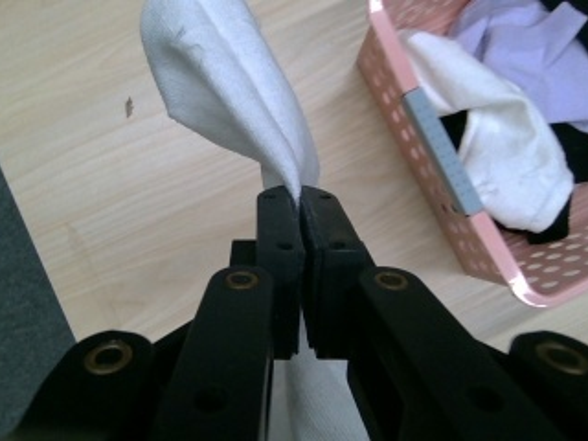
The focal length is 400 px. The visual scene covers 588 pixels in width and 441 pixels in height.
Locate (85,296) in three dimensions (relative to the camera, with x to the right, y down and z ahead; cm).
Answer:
(-16.0, 5.9, 29.4)

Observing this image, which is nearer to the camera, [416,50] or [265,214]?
[265,214]

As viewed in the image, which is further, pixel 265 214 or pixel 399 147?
pixel 399 147

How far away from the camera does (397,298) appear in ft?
0.238

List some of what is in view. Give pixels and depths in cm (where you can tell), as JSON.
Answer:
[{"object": "pink basket", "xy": [465, 236]}, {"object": "white sock", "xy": [232, 87], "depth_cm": 11.7}, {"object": "lilac cloth", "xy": [539, 50], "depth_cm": 31.1}]

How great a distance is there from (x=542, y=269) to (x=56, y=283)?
13.63 inches

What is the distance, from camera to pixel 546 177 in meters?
0.264

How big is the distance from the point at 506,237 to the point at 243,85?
269mm

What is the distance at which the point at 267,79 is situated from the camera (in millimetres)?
128

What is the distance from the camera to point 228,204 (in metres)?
0.305

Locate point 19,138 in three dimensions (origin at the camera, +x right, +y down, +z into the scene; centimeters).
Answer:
(-21.6, -6.4, 29.7)

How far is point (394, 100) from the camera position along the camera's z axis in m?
0.285

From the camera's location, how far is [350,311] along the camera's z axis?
0.085 metres

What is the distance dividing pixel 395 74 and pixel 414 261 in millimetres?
145

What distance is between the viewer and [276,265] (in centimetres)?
8.3

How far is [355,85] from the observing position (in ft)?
1.038

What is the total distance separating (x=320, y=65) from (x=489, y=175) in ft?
0.489

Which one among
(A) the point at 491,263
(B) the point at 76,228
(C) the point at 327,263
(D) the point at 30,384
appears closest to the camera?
(C) the point at 327,263
